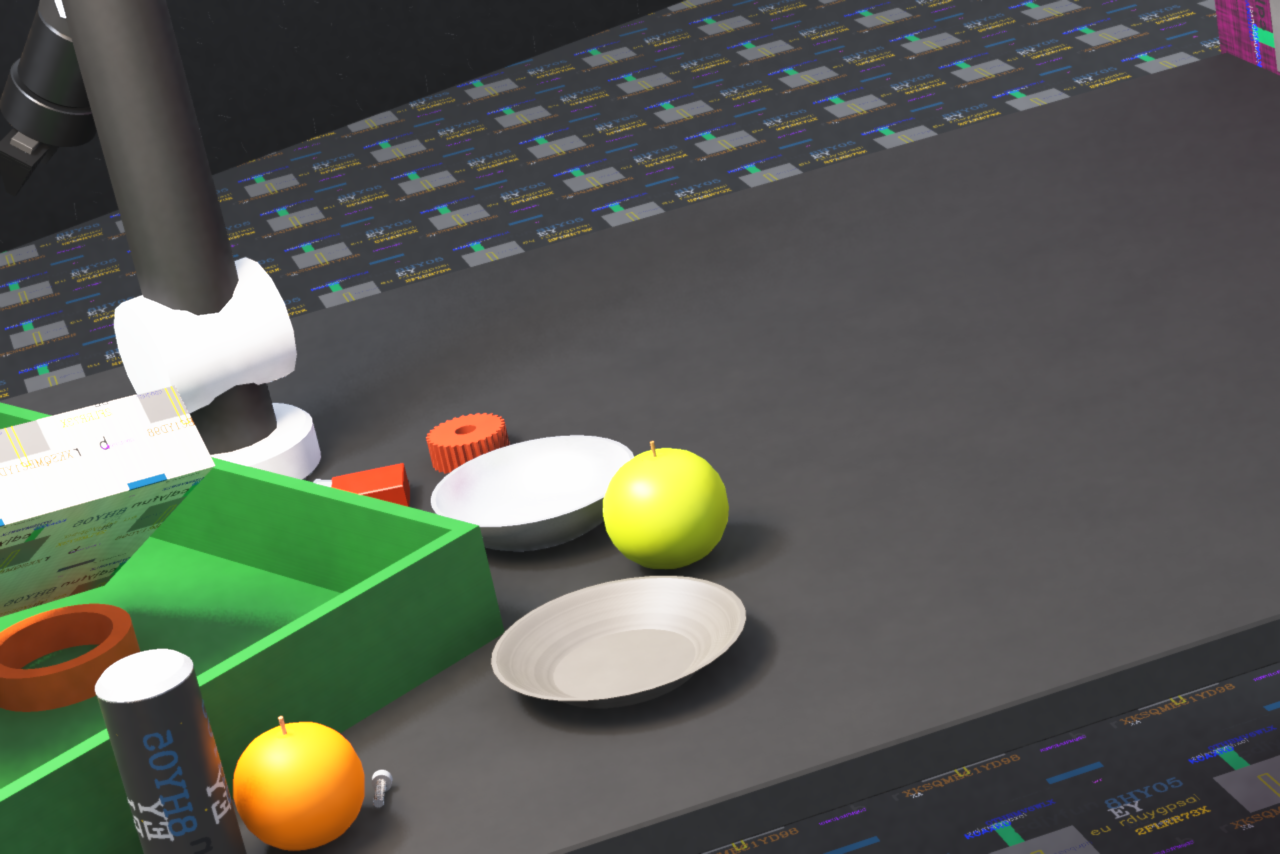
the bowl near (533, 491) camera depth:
2.01 metres.
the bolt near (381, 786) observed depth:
1.67 metres.
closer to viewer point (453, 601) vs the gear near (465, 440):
Point (453, 601).
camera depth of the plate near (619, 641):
1.79 metres.
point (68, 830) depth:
1.63 metres.
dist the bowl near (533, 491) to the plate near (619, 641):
0.25 metres.
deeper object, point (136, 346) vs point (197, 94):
Point (197, 94).
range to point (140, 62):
2.01 metres.
